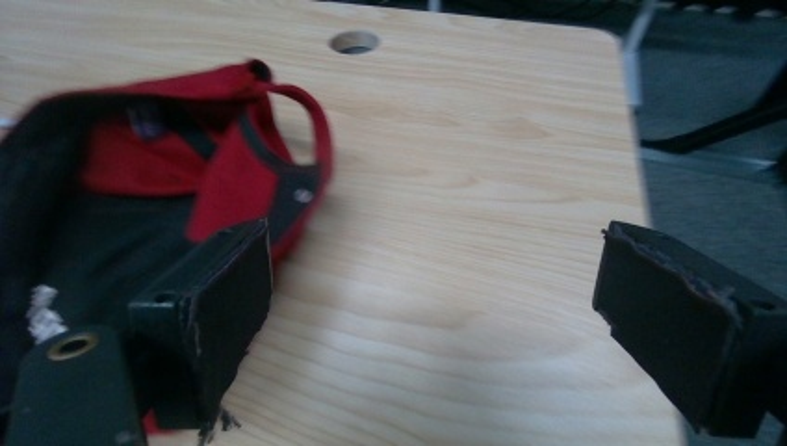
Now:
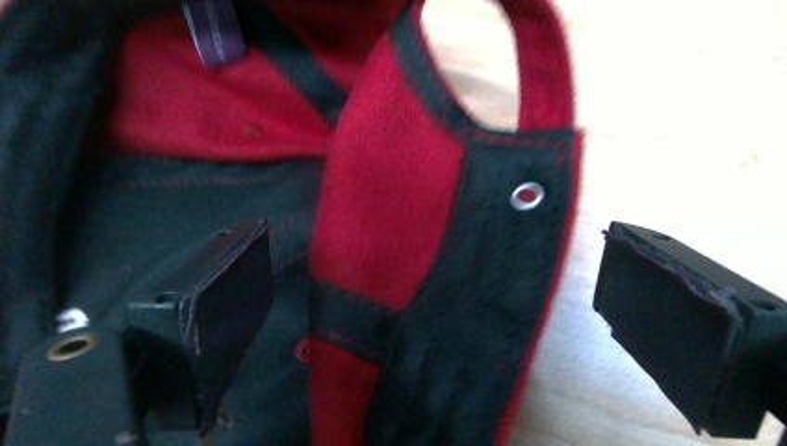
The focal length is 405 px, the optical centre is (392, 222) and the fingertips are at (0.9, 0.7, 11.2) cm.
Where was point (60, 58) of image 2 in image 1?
[53, 138]
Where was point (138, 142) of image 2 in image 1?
[96, 186]
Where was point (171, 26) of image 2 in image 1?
[119, 119]
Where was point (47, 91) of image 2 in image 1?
[44, 157]
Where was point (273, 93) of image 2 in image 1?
[183, 156]
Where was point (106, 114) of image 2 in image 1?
[78, 170]
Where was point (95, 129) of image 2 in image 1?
[70, 179]
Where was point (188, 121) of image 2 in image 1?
[129, 173]
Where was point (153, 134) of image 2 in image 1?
[106, 182]
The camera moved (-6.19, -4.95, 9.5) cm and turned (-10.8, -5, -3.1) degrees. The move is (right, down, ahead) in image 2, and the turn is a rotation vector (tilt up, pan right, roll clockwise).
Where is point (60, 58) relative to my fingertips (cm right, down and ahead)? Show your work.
Same point in image 1: (53, 138)
Lens distortion: small, but the parallax is too slight for a reliable depth
Estimated depth ≈ 13.9 cm
Right of the camera = (x - centre x) * depth / focal length = (60 - 392) * 13.9 / 405 = -11.4 cm
Down from the camera = (y - centre y) * depth / focal length = (58 - 222) * 13.9 / 405 = -5.6 cm
From the fingertips = (right, down, depth) - fingertips = (-11.4, -5.6, 13.9) - (0.9, 0.7, 11.2) = (-12.3, -6.3, 2.7) cm
Between the fingers? no
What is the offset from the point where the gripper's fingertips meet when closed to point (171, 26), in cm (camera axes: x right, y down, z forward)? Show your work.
Same point in image 1: (119, 119)
Lens distortion: small, but the parallax is too slight for a reliable depth
Estimated depth ≈ 15.1 cm
Right of the camera = (x - centre x) * depth / focal length = (171 - 392) * 15.1 / 405 = -8.2 cm
Down from the camera = (y - centre y) * depth / focal length = (26 - 222) * 15.1 / 405 = -7.3 cm
From the fingertips = (right, down, depth) - fingertips = (-8.2, -7.3, 15.1) - (0.9, 0.7, 11.2) = (-9.1, -8.0, 3.9) cm
Between the fingers? no
